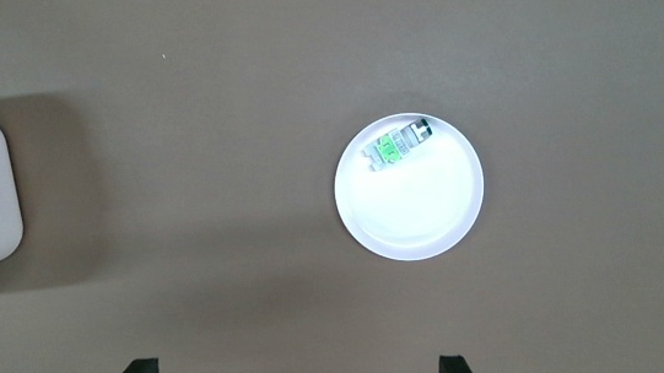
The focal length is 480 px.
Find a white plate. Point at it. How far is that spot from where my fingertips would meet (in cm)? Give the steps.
Where the fingertips would meet: at (299, 366), depth ~ 16.4 cm
White plate: at (408, 210), depth ~ 60.9 cm
Ahead = object depth - fingertip depth = 60.9 - 16.4 = 44.5 cm
Right of the fingertips ~ 11.0 cm
Down from the fingertips ~ -3.8 cm
Total distance = sqrt(ahead**2 + right**2 + down**2) = sqrt(44.5**2 + 11.0**2 + (-3.8)**2) = 46.0 cm
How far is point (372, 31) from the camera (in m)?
0.590
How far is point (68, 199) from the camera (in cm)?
63.2
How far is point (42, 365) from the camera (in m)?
0.659
